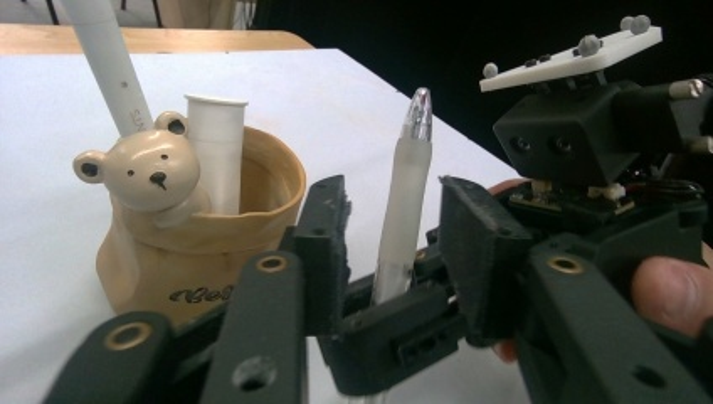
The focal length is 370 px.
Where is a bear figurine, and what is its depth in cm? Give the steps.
Pixel: (147, 172)
Edges: (126, 137), (170, 226)
Span in pixels = √((170 - 126)² + (226 - 137)²) = 99 px
Physical span ≈ 3.2 cm
Distance = focal length × physical span / span in pixels = 370 × 3.2 / 99 = 12.0 cm
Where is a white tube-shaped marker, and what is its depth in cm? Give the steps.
Pixel: (126, 101)
Edges: (93, 70), (128, 54)
Span in pixels = √((128 - 93)² + (70 - 54)²) = 38 px
Physical span ≈ 1.2 cm
Distance = focal length × physical span / span in pixels = 370 × 1.2 / 38 = 11.7 cm
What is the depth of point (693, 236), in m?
0.122
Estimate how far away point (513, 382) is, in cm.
21.6
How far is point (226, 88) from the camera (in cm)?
35.9
